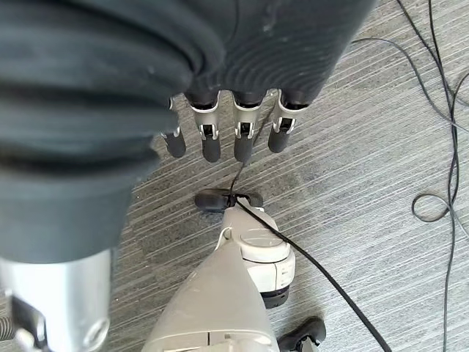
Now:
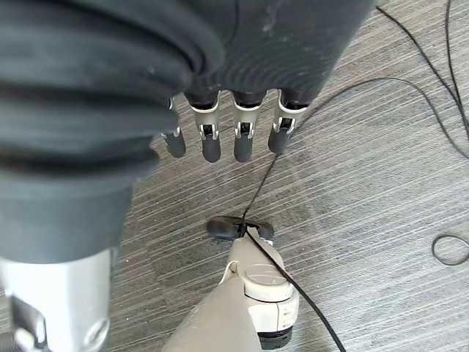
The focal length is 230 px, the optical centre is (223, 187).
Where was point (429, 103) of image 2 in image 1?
[412, 64]
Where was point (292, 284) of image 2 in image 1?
[289, 244]
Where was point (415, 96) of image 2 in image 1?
[398, 58]
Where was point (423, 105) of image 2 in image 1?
[406, 67]
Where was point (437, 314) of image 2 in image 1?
[416, 267]
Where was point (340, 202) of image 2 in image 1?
[327, 168]
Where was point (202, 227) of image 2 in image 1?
[190, 201]
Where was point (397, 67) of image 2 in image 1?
[381, 28]
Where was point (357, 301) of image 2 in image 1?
[344, 261]
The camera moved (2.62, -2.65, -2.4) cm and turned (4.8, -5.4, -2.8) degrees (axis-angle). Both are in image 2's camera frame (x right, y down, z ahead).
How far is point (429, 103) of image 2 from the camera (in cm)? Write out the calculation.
In image 1: (412, 64)
Lens distortion: small
Without the rotation = (412, 64) rotated by (-4.8, 5.4, 2.8) degrees = (448, 89)
Parallax in x = 448 - 429 = 19 px
Pixels from centre = 448 - 223 = 225 px
Depth = (focal length * move right - pixels from centre * move ahead) / parallax = (230 * 2.62 - 225 * (-2.4)) / 19 = (602.6 - (-540)) / 19 = 1142.6 / 19 = 60.1 cm
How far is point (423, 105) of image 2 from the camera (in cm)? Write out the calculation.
In image 1: (406, 67)
Lens distortion: small
Without the rotation = (406, 67) rotated by (-4.8, 5.4, 2.8) degrees = (442, 91)
Parallax in x = 442 - 423 = 19 px
Pixels from centre = 442 - 223 = 219 px
Depth = (focal length * move right - pixels from centre * move ahead) / parallax = (230 * 2.62 - 219 * (-2.4)) / 19 = (602.6 - (-525.6)) / 19 = 1128.2 / 19 = 59.4 cm
